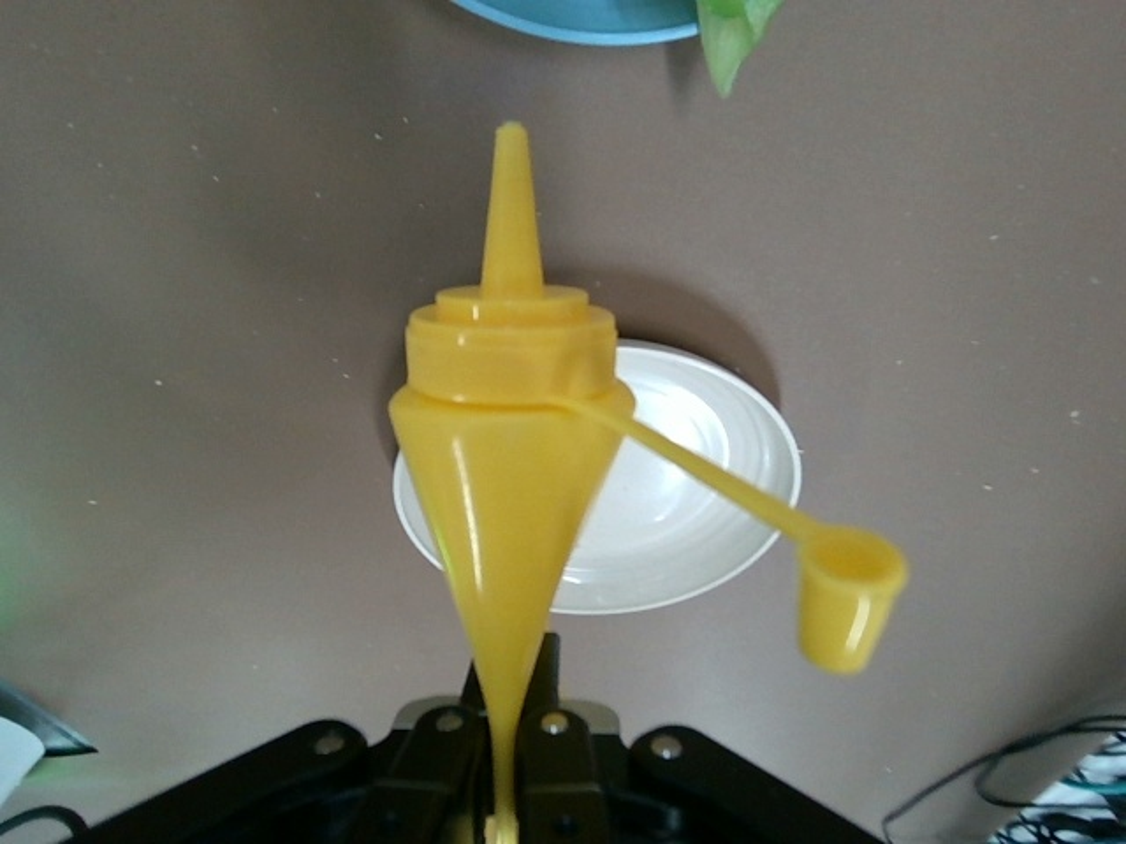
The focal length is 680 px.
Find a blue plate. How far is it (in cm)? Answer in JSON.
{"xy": [565, 27], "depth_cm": 19.9}
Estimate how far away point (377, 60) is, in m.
0.226
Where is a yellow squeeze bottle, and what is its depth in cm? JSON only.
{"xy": [505, 466], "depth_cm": 11.7}
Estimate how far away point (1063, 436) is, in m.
0.345
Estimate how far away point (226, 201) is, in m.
0.257
